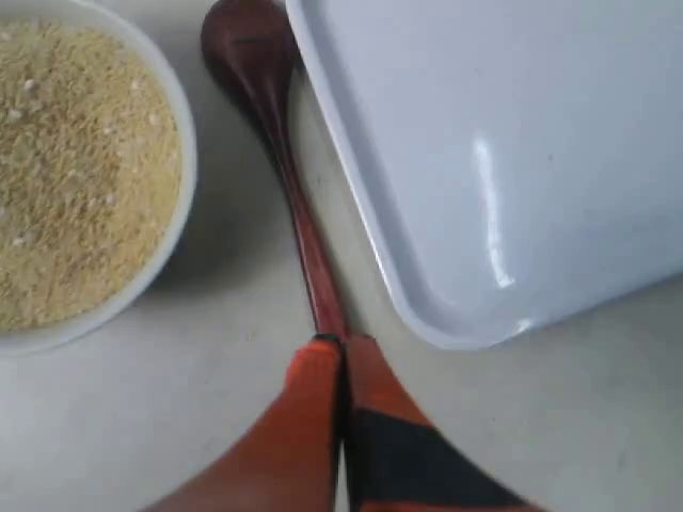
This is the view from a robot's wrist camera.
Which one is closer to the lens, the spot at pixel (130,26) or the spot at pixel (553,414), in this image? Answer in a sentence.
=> Of the spot at pixel (130,26) and the spot at pixel (553,414), the one in front from the camera's view is the spot at pixel (130,26).
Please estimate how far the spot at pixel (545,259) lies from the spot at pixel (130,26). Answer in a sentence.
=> A straight line from the spot at pixel (545,259) to the spot at pixel (130,26) would be 7.4 in long.
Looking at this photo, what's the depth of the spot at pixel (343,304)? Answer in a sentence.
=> From the lens, the spot at pixel (343,304) is about 9.0 in away.
